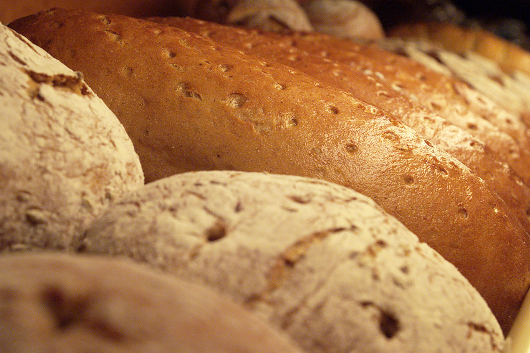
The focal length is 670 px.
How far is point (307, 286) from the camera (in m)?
0.328
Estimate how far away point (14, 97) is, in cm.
36.8
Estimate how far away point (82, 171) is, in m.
0.380
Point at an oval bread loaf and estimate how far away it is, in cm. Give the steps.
Position in the image: (303, 260)
Opposite edges: (114, 204), (498, 326)
Apparent size = sqrt((498 - 114)^2 + (326 - 204)^2) = 403 px
Physical size ≈ 21.0 cm
Depth = focal length * physical size / apparent size = 670 * 21.0 / 403 = 34.9 cm
